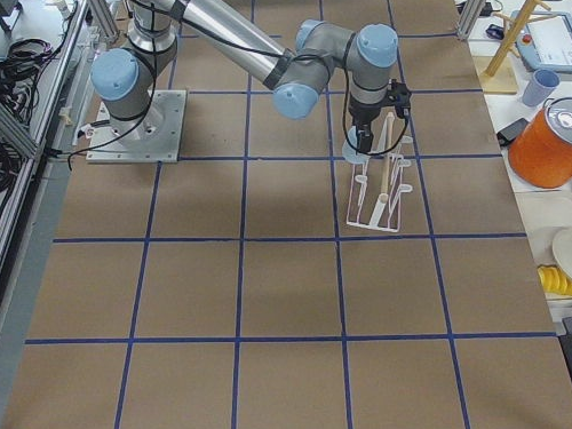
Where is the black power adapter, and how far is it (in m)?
(502, 137), 1.261 m
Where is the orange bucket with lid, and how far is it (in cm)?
(550, 144), 107.8 cm
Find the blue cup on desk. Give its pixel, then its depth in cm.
(543, 81), 130.8 cm
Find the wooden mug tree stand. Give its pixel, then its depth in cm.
(499, 66), 141.9 cm
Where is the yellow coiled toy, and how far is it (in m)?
(553, 280), 1.041 m
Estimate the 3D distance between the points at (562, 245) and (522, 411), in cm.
44.9
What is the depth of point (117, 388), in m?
0.898
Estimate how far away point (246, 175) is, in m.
1.153
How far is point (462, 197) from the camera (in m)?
1.113
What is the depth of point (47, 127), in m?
2.090
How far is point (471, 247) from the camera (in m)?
1.044
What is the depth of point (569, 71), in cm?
140.9
